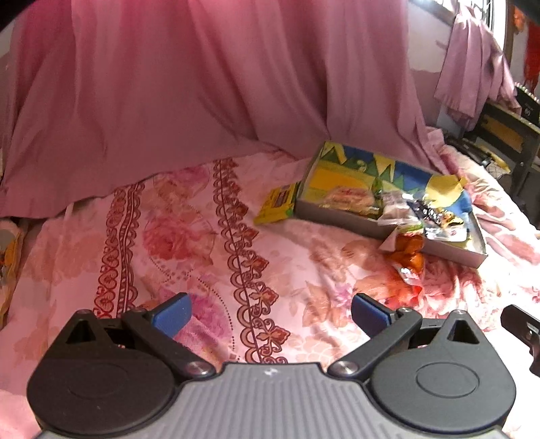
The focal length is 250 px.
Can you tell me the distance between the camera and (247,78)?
0.455m

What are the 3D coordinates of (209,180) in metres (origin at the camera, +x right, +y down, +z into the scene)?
(-0.107, -0.093, 0.416)

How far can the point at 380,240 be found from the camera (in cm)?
35.4

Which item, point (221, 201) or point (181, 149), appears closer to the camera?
point (221, 201)

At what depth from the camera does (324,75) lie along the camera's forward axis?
0.508m

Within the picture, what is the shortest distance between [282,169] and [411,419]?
1.559 ft

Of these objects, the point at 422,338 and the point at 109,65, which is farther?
the point at 109,65

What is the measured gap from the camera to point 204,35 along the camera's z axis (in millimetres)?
370

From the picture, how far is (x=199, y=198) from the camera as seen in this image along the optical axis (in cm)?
38.2

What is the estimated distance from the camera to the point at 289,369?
0.191ft

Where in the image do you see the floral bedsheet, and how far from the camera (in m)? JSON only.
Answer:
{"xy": [189, 243], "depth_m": 0.316}

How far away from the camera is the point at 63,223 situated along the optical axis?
283mm

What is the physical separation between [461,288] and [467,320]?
1.048 feet

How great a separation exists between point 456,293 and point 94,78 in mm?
721

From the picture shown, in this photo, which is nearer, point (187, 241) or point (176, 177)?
point (187, 241)

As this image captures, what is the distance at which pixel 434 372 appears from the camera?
48mm

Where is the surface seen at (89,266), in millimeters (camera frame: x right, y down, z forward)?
(-239, 43, 263)
